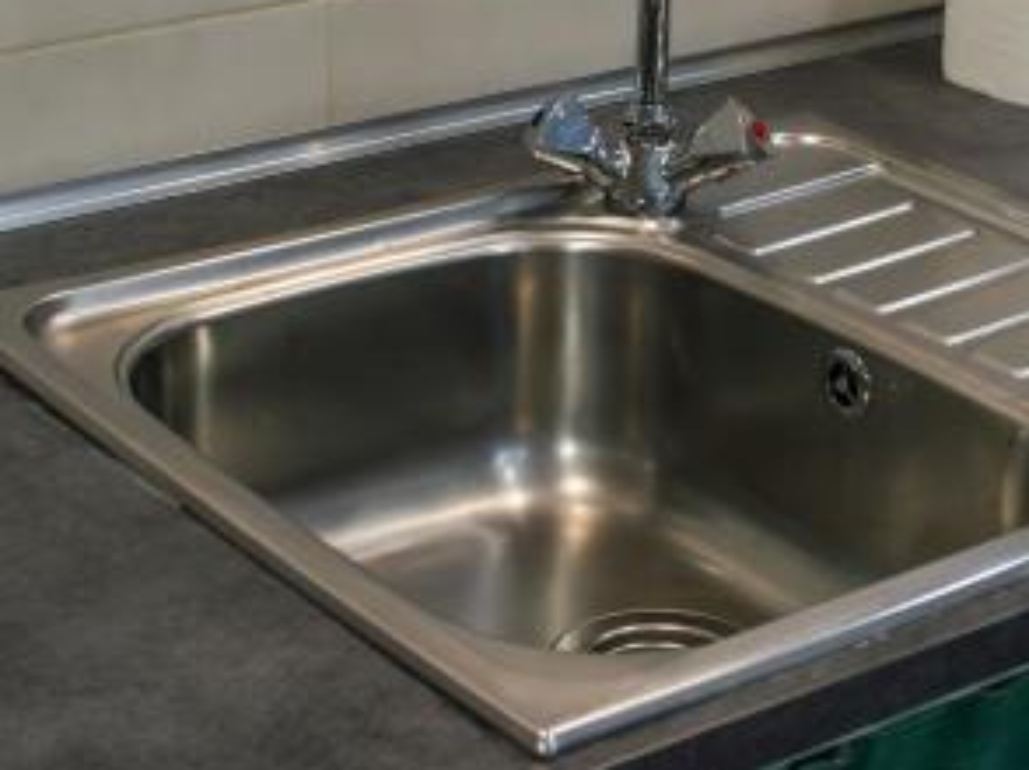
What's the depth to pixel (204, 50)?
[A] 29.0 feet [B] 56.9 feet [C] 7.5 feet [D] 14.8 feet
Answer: C
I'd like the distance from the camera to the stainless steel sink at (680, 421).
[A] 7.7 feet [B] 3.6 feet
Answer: A
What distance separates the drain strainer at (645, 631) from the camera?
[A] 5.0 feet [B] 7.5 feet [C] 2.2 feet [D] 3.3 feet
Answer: B
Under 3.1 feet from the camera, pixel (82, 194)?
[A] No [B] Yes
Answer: A
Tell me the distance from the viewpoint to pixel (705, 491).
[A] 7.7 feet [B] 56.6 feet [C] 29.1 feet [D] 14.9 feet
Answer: A
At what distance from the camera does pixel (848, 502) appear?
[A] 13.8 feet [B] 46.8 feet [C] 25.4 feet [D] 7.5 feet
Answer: D
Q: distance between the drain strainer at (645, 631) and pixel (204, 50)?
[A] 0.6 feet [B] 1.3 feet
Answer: B
